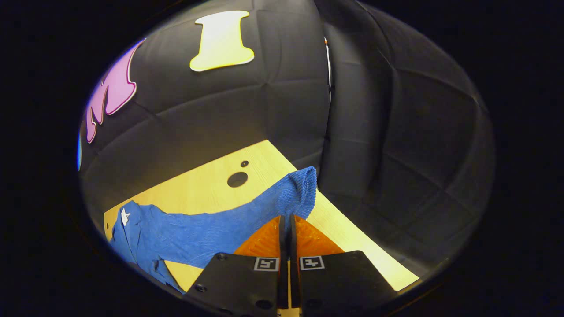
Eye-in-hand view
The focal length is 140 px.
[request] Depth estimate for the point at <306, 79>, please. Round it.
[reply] 0.39m
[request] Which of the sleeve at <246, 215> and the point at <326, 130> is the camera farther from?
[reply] the point at <326, 130>
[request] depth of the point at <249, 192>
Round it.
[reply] 0.29m
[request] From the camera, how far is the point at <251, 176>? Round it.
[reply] 0.33m
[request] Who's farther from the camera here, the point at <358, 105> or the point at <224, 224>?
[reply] the point at <358, 105>
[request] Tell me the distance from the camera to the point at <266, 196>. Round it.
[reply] 0.24m
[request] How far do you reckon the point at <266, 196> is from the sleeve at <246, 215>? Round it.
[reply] 0.05m
